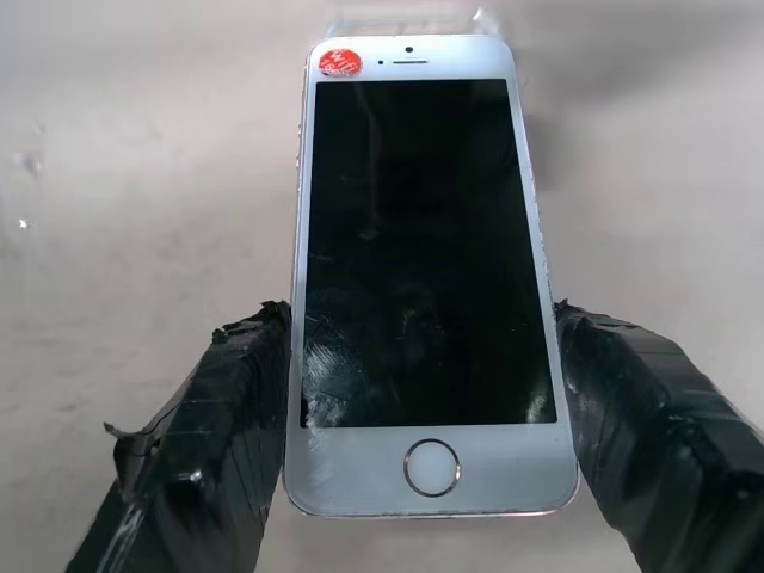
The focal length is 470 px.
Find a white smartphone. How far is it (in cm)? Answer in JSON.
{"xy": [417, 238], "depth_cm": 10.7}
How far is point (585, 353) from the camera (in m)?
0.09
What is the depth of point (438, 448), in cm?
8.9
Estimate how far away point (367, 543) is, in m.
0.10
